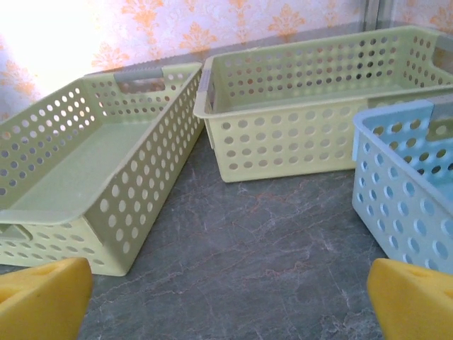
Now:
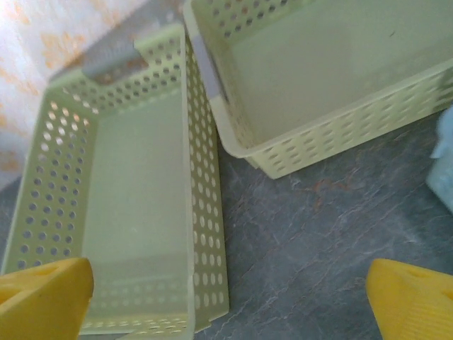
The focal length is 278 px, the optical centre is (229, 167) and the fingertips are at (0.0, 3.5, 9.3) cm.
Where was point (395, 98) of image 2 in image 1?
[334, 120]
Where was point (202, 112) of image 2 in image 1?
[188, 121]
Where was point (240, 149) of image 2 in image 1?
[203, 113]
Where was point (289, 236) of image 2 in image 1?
[218, 226]
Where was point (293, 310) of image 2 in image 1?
[191, 287]
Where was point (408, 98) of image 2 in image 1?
[344, 127]
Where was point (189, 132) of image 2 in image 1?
[165, 117]
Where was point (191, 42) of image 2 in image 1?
[202, 71]
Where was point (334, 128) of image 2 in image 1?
[283, 131]
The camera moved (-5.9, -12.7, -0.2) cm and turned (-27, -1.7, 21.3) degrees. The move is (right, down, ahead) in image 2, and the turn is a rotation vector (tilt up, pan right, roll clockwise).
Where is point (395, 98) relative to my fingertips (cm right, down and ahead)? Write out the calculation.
Same point in image 1: (334, 120)
Lens distortion: small
With the camera's turn undone = (334, 120) rotated by (27, 1.7, -21.3) degrees = (313, -90)
Shift in y = -90 - 98 = -188 px
Pixels from centre = -90 - 167 = -257 px
Depth = (focal length * move down - pixels from centre * move ahead) / shift = (278 * (-12.7) - (-257) * (-0.2)) / (-188) = (-3530.6 - 51.4) / (-188) = -3582 / (-188) = 19.1 cm
Right of the camera ≈ 11.6 cm
Down from the camera ≈ -4.8 cm
From the fingertips = (right, down, depth) - fingertips = (11.6, -4.8, 19.1) - (0.0, 3.5, 9.3) = (11.6, -8.3, 9.8) cm
Between the fingers? no
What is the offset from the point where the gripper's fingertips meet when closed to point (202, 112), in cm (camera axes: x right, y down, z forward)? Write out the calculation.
Same point in image 1: (188, 121)
Lens distortion: small
With the camera's turn undone = (188, 121) rotated by (27, 1.7, -21.3) degrees = (145, -11)
Shift in y = -11 - 112 = -123 px
Pixels from centre = -11 - 167 = -178 px
Depth = (focal length * move down - pixels from centre * move ahead) / shift = (278 * (-12.7) - (-178) * (-0.2)) / (-123) = (-3530.6 - 35.6) / (-123) = -3566.2 / (-123) = 29.0 cm
Right of the camera = (x - centre x) * depth / focal length = (202 - 229) * 29.0 / 278 = -2.8 cm
Down from the camera = (y - centre y) * depth / focal length = (112 - 167) * 29.0 / 278 = -5.7 cm
From the fingertips = (right, down, depth) - fingertips = (-2.8, -5.7, 29.0) - (0.0, 3.5, 9.3) = (-2.8, -9.2, 19.7) cm
Between the fingers? no
